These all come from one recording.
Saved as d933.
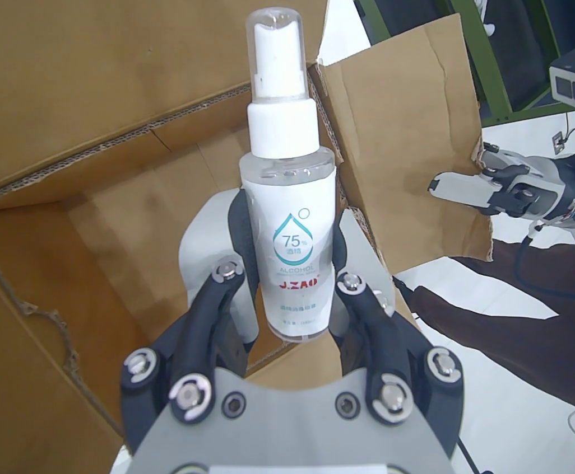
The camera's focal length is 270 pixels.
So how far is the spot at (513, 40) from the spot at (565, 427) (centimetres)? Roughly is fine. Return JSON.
{"value_cm": 339}
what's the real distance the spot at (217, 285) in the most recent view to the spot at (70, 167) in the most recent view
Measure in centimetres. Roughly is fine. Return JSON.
{"value_cm": 21}
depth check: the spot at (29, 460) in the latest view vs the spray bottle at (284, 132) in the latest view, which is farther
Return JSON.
{"value": "spot at (29, 460) in the latest view"}
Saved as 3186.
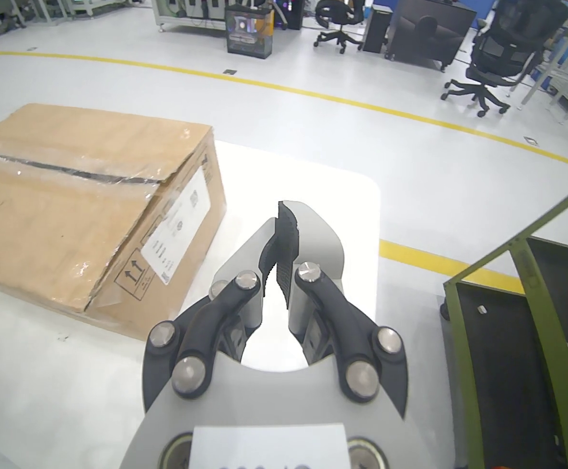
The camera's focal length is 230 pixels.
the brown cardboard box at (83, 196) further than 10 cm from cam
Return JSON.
{"value": true}
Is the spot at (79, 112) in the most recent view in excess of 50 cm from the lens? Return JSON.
{"value": false}
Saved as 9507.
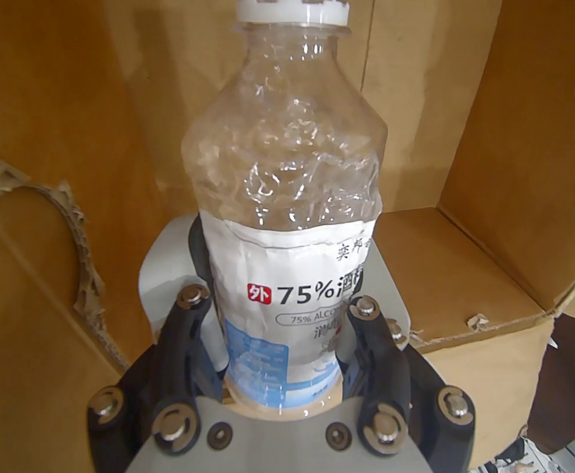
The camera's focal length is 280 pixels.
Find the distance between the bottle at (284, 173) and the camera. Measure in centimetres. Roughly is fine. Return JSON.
{"value_cm": 7}
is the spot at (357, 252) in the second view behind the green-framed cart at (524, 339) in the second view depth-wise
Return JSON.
{"value": false}
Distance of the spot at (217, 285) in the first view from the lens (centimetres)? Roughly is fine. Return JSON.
{"value_cm": 9}
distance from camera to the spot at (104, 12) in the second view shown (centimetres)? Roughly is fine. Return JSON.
{"value_cm": 301}
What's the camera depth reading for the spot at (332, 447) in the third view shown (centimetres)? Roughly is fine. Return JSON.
{"value_cm": 6}
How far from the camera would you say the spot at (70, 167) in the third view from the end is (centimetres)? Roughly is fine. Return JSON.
{"value_cm": 21}
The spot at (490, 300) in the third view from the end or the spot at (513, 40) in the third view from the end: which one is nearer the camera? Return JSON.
{"value": "spot at (513, 40) in the third view from the end"}
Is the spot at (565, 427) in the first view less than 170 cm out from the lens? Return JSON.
{"value": false}
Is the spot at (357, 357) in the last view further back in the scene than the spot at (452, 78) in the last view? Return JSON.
{"value": false}
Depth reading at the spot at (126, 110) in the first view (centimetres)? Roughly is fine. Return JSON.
{"value_cm": 20}
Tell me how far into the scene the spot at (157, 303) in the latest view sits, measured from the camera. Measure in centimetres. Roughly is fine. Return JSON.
{"value_cm": 10}
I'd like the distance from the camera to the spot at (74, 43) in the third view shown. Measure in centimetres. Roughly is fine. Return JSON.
{"value_cm": 13}
